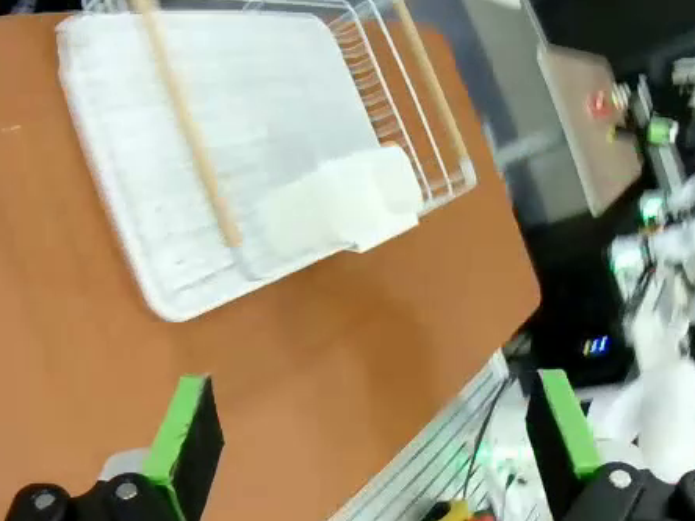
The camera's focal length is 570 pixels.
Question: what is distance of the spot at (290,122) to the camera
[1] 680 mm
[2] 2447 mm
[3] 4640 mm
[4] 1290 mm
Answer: 1

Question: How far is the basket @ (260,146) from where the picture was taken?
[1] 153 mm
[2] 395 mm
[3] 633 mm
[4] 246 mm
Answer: 3

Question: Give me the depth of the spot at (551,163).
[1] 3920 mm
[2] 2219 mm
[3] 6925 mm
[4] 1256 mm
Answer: 2

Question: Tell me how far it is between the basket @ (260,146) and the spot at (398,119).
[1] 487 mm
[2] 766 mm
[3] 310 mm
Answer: 3

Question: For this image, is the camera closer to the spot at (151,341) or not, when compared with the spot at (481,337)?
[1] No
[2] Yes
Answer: 2

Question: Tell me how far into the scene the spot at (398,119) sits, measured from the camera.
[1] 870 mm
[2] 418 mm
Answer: 1

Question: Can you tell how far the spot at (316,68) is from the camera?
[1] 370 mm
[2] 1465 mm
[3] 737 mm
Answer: 3

